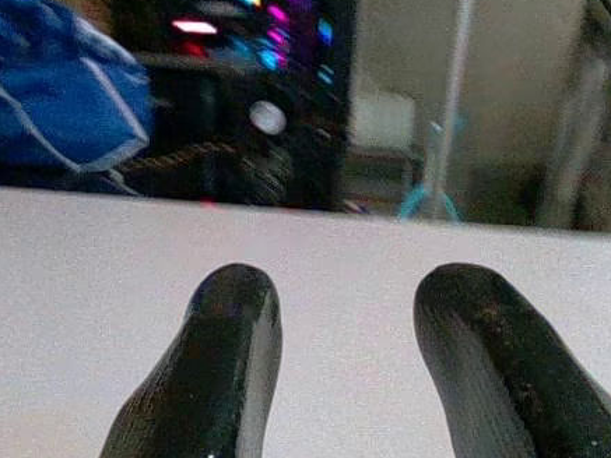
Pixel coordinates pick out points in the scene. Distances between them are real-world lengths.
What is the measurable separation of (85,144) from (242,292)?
769 mm

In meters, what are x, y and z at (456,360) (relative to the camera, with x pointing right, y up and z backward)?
(0.024, -0.021, -0.088)

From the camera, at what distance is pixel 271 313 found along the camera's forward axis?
10.0cm

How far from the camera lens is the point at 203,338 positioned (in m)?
0.077

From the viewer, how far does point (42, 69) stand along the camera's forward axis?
79.9 cm

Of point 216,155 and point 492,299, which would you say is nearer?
point 492,299

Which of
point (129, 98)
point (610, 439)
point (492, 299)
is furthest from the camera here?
point (129, 98)

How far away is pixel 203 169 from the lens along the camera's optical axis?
3.100 feet

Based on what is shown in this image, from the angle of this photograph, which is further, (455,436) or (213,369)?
(455,436)

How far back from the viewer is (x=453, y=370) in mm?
89

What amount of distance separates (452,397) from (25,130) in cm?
81.8

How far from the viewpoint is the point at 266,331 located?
0.295 ft

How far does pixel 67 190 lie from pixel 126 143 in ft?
0.352

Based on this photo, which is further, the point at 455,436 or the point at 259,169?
the point at 259,169

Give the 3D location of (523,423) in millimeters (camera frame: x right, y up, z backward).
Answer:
(25, -22, -63)

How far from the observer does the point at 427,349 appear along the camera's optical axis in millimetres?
104

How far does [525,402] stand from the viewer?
0.065 m

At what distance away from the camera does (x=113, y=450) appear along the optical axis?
6.4 centimetres

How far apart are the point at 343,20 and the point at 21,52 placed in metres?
0.601

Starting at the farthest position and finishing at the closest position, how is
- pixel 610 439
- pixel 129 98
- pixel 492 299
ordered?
pixel 129 98 → pixel 492 299 → pixel 610 439

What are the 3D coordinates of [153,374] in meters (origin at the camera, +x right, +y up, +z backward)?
(-0.020, -0.019, -0.074)

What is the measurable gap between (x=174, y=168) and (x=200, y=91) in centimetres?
18.4

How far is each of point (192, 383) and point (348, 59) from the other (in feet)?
3.733
